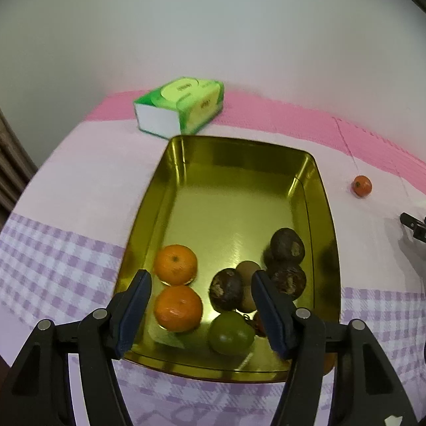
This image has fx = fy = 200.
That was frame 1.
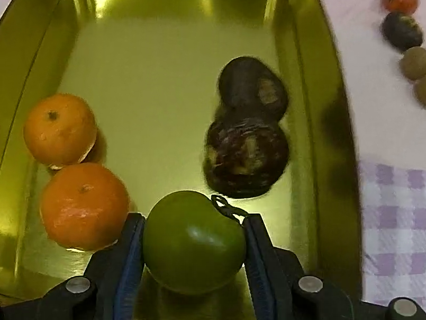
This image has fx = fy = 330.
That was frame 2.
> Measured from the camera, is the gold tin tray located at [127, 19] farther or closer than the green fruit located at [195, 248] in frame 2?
farther
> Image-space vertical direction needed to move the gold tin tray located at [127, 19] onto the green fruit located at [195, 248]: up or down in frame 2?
down
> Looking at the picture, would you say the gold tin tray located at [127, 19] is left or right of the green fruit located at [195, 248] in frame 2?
left
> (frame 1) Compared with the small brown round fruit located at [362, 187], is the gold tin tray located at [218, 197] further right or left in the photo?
left
